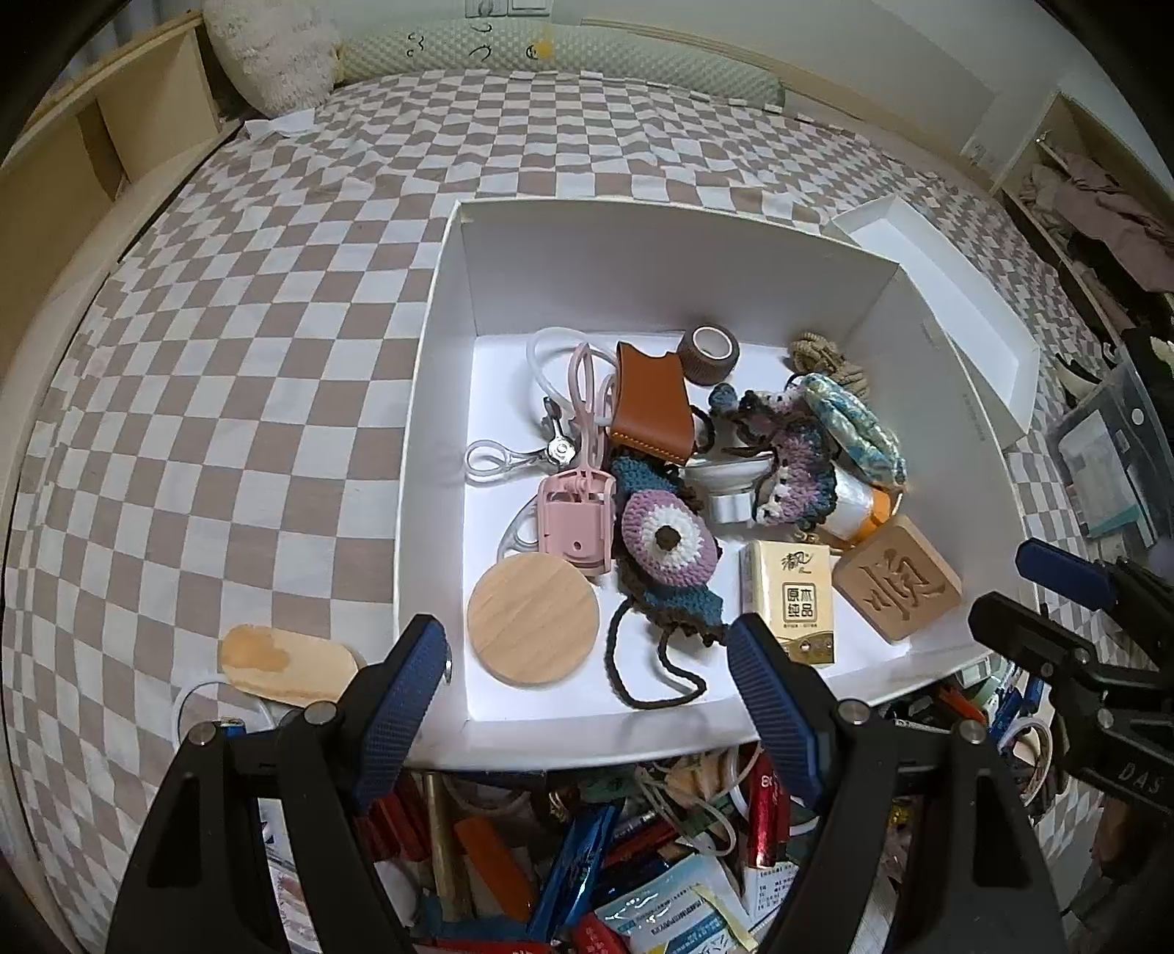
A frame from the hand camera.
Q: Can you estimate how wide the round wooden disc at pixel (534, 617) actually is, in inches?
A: Around 2.6 inches.
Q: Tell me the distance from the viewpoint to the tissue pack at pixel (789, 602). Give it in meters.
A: Around 0.227 meters.
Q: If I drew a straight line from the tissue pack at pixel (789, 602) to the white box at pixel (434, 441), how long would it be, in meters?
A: Around 0.200 meters.
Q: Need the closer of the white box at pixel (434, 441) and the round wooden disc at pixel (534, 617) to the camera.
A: The white box.
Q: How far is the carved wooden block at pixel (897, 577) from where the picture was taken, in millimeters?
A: Around 227 millimeters.
